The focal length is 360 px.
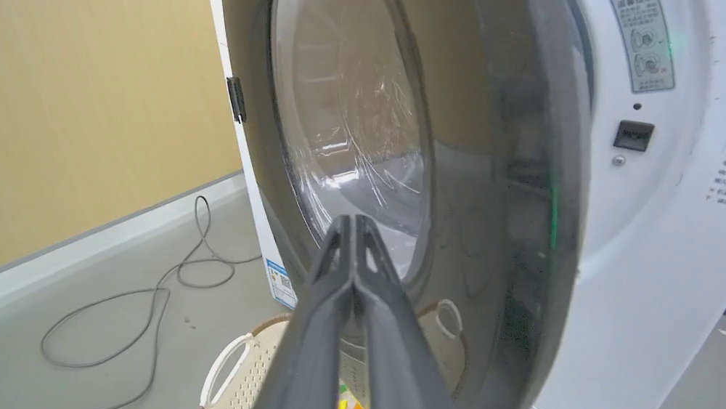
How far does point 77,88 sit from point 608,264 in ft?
3.571

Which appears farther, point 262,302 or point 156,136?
point 156,136

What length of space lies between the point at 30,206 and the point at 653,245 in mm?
1164

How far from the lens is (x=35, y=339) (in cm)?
70.8

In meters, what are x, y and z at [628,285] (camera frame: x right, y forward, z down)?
(0.229, 0.310, 0.070)

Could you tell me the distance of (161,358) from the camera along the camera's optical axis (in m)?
0.670

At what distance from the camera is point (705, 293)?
0.906 ft

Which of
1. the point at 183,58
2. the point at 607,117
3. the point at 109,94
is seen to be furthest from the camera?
the point at 183,58

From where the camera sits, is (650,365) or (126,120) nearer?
(650,365)

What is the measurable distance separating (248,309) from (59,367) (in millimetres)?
373

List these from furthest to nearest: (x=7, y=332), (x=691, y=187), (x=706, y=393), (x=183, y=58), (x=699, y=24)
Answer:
(x=183, y=58)
(x=7, y=332)
(x=706, y=393)
(x=691, y=187)
(x=699, y=24)

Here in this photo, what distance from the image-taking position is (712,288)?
0.890 ft

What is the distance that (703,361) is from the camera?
24.65 inches

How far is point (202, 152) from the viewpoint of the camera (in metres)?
1.109

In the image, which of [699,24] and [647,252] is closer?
[699,24]

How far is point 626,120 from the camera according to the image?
0.906ft

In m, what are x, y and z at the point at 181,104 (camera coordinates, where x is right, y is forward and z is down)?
(-0.530, 1.017, -0.292)

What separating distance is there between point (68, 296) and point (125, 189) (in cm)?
31.3

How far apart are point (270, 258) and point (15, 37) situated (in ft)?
2.410

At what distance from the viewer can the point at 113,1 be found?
0.820 meters

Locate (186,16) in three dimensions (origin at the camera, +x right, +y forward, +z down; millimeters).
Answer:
(-487, 952, -519)

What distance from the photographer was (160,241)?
1016mm

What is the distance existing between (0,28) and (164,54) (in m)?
0.345
